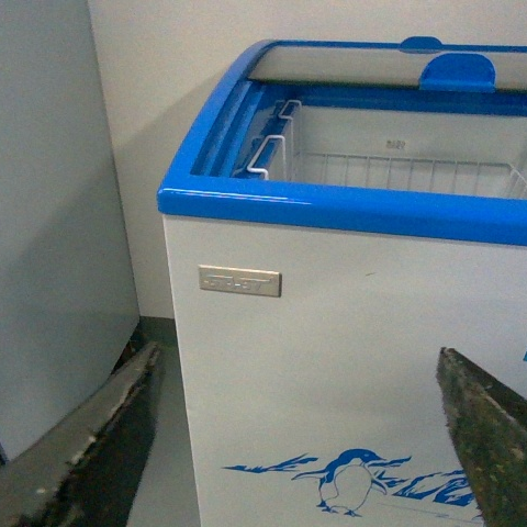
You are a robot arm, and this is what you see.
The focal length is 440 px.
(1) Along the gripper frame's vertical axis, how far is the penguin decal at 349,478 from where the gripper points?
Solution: 35.6 cm down
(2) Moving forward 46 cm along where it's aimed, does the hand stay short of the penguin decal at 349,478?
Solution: no
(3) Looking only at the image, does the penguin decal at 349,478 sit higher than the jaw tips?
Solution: no
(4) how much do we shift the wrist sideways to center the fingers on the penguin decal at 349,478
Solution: 8.7 cm right
